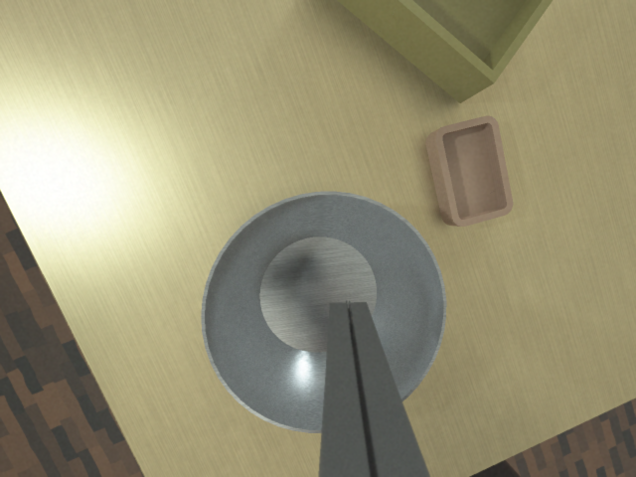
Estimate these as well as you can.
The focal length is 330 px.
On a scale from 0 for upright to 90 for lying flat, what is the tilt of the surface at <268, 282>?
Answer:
90 degrees.
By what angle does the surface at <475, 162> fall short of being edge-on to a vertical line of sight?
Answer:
90 degrees.
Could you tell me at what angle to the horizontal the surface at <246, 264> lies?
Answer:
54 degrees.
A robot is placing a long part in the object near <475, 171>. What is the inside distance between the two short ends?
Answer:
6.1 cm.
